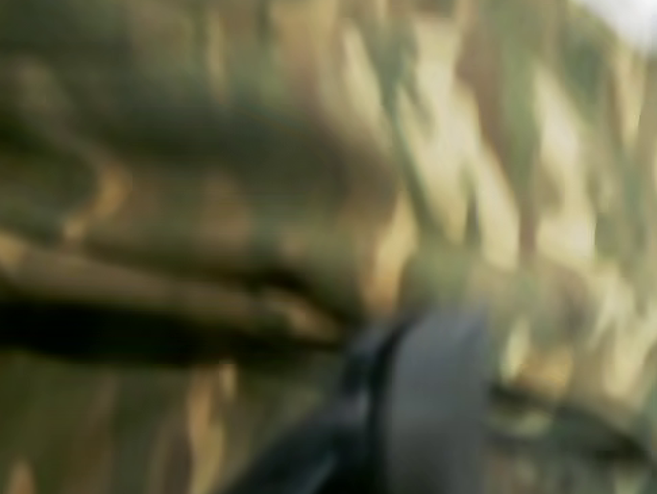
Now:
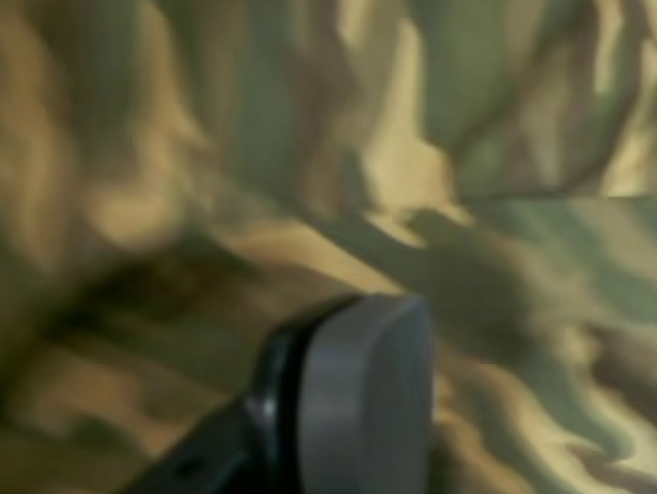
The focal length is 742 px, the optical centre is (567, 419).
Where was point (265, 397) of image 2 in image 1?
on the gripper
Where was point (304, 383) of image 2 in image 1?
on the gripper
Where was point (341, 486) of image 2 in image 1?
on the gripper
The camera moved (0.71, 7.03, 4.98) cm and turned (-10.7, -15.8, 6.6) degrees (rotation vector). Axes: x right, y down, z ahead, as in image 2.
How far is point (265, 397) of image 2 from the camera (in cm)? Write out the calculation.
In image 1: it moves with the camera, so can't triangulate
Depth by eye ~ 8.3 cm
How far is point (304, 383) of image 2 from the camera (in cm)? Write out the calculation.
In image 1: it moves with the camera, so can't triangulate
Depth by eye ~ 8.4 cm
